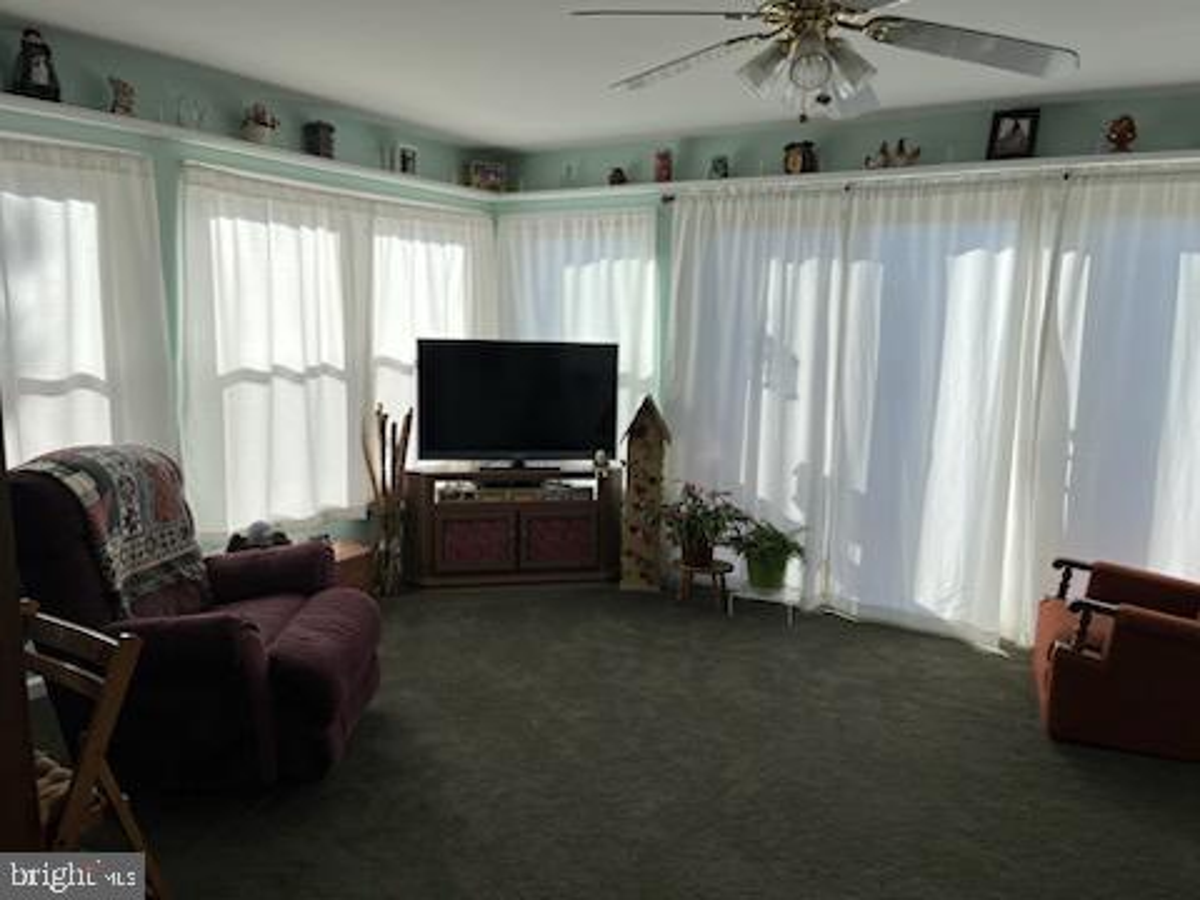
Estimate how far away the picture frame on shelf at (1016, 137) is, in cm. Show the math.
Edges: (989, 132), (1038, 132)
Actual size ≈ 22.7 cm
Apparent size = 1038 - 989 = 49 px
Focal length ≈ 870 px
Distance from the camera = focal length · actual size / apparent size = 870 · 22.7 / 49 = 403.0 cm
